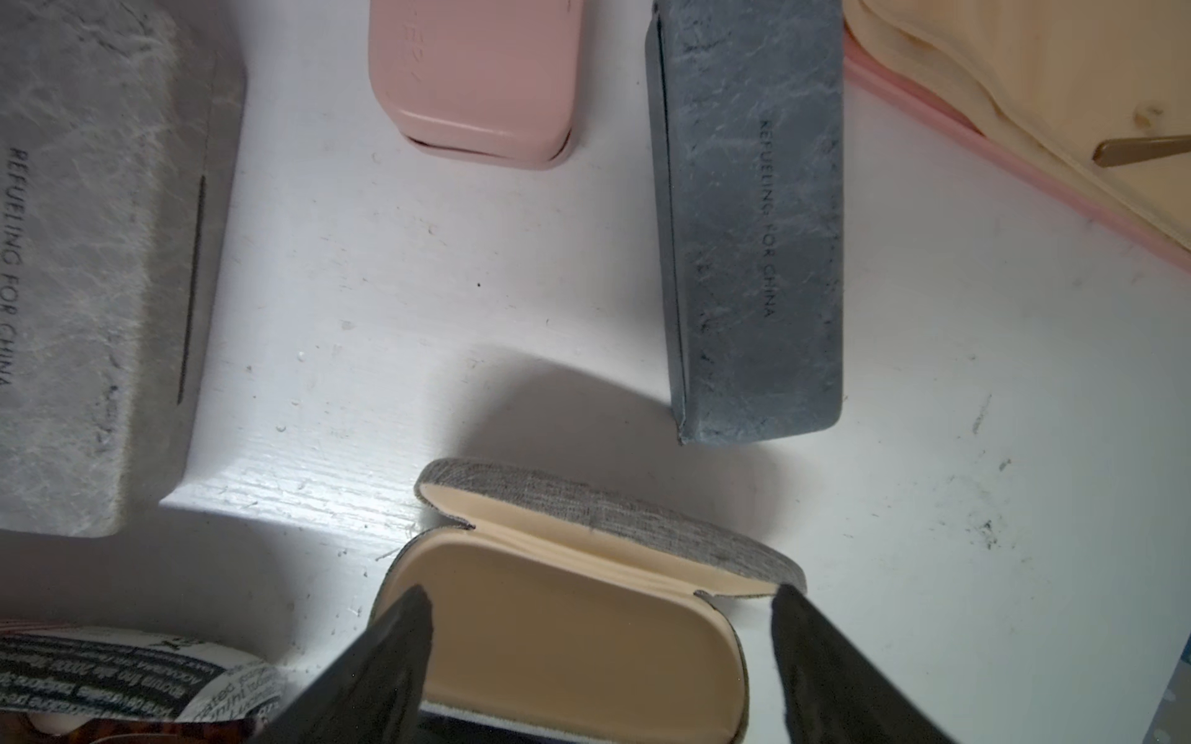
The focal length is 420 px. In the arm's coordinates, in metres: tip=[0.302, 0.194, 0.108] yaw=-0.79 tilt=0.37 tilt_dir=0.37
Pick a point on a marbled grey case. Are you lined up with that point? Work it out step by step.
Marbled grey case: at (121, 97)
Spot straight below the gripper: (576, 508)
Error right in the picture ≈ -0.131 m
Error up in the picture ≈ 0.118 m
Picture right, in the arm's axes = (cos(yaw), sin(yaw)) = (cos(-0.79), sin(-0.79)) = (0.704, -0.710)
Picture up, in the arm's axes = (-sin(yaw), cos(yaw)) = (0.710, 0.704)
Move = error right × picture right + error up × picture up = -0.131 × (0.704, -0.710) + 0.118 × (0.710, 0.704) = (-0.008, 0.176) m
New position = tip + move = (0.302, 0.194) + (-0.008, 0.176) = (0.294, 0.370) m
Length of the move = √((-0.008)² + 0.176²) = 0.176 m
Lined up (within 0.02 m)? 0.176 ≥ 0.02, so no
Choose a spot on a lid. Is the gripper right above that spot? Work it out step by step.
Lid: at (664, 531)
Spot straight below the gripper: (576, 508)
Error right in the picture ≈ 0.030 m
Error up in the picture ≈ -0.009 m
Picture right, in the arm's axes = (cos(yaw), sin(yaw)) = (cos(-0.79), sin(-0.79)) = (0.704, -0.710)
Picture up, in the arm's axes = (-sin(yaw), cos(yaw)) = (0.710, 0.704)
Move = error right × picture right + error up × picture up = 0.030 × (0.704, -0.710) + (-0.009) × (0.710, 0.704) = (0.015, -0.028) m
New position = tip + move = (0.302, 0.194) + (0.015, -0.028) = (0.317, 0.166) m
Length of the move = √(0.015² + (-0.028)²) = 0.032 m
Lined up (within 0.02 m)? 0.032 ≥ 0.02, so no
